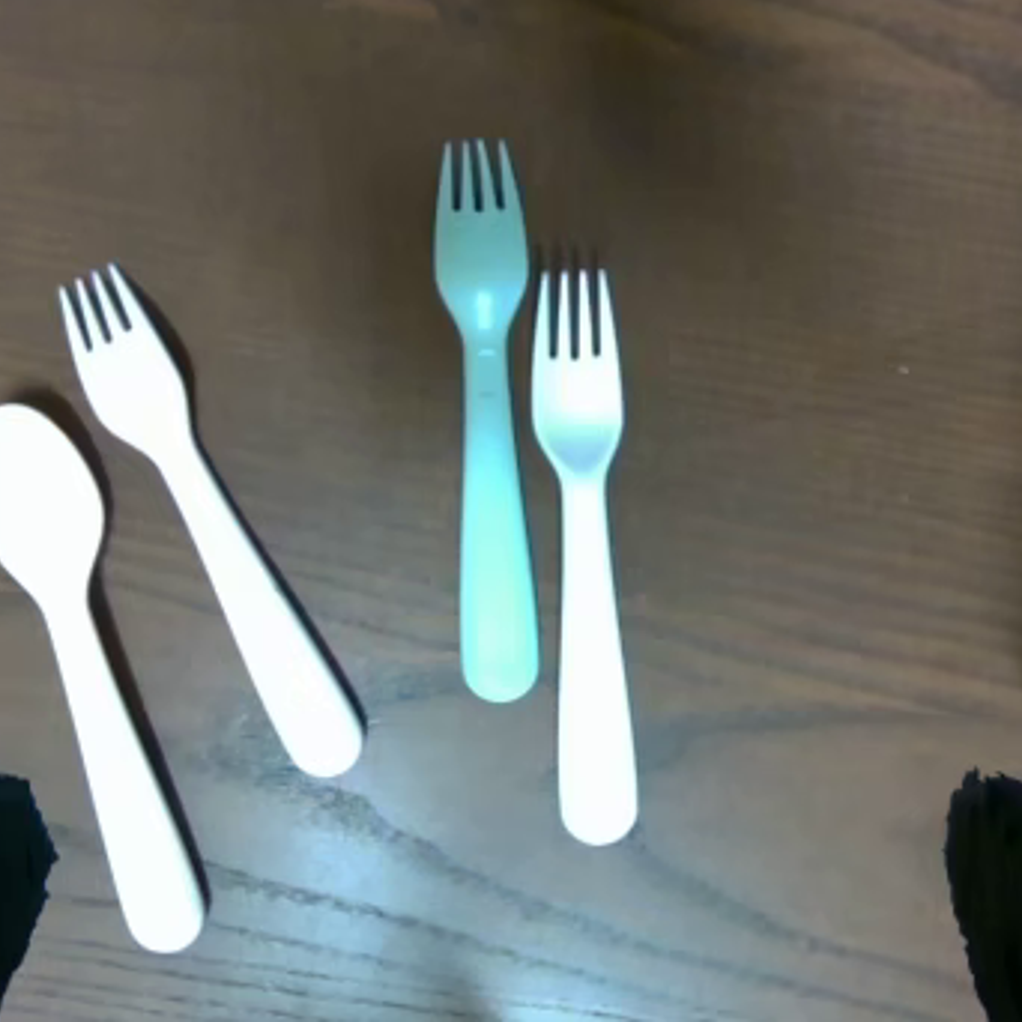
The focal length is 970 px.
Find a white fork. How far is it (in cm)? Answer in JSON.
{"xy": [129, 375], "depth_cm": 27.2}
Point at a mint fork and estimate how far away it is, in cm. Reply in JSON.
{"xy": [482, 255], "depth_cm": 27.1}
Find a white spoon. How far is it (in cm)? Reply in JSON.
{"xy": [43, 512], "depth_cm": 27.3}
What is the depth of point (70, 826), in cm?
28.0
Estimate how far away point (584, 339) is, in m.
0.28
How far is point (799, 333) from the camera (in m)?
0.28
